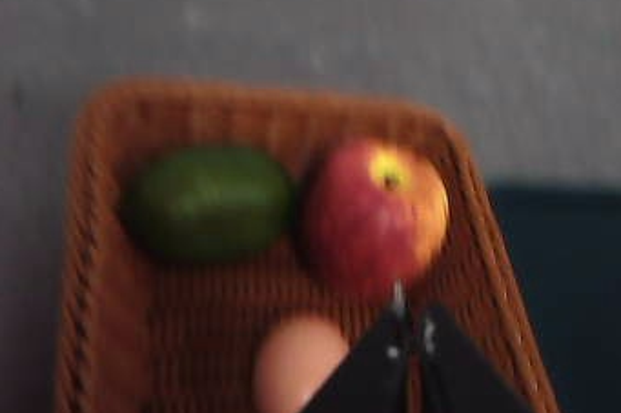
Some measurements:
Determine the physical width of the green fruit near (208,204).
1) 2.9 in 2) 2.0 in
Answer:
2
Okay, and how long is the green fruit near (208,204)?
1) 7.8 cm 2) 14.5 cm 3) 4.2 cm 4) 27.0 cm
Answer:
1
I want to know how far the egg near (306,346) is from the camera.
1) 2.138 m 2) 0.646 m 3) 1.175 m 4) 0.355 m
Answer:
4
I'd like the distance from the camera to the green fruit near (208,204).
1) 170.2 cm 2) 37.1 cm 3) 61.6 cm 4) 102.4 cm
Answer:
2
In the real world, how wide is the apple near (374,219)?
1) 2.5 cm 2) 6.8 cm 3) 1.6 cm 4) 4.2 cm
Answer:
2
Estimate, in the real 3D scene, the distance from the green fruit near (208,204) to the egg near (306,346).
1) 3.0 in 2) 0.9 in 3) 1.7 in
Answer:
1
